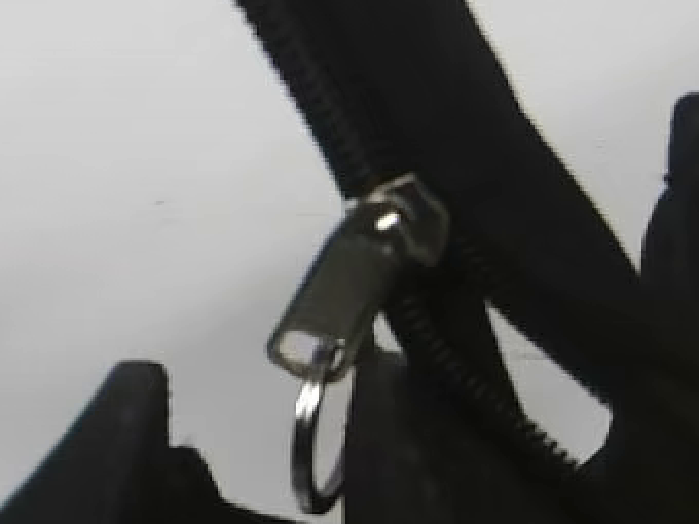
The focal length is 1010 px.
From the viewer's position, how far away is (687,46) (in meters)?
0.389

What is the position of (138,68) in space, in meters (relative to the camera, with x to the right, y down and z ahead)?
(-0.093, -0.085, 0.437)

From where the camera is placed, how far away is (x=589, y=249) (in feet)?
0.362

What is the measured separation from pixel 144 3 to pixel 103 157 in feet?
0.293

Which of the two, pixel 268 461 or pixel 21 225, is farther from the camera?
pixel 21 225

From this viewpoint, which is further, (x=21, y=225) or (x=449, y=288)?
(x=21, y=225)

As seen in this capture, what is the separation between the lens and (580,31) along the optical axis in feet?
1.323

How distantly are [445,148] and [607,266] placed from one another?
0.96 inches

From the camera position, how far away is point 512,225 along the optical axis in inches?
4.17

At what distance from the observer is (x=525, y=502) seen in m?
0.089

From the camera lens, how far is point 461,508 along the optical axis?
8.7 cm

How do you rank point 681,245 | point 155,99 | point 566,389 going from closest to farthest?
point 681,245 → point 566,389 → point 155,99

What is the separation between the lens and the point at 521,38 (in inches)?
16.04

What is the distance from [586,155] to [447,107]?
0.284m

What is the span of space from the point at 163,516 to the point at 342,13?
5.9cm

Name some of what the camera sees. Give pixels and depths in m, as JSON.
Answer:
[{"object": "zipper track", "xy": [282, 21], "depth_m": 0.091}]

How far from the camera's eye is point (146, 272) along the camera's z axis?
14.88 inches

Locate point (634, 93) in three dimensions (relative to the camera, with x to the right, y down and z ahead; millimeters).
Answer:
(105, -63, 383)
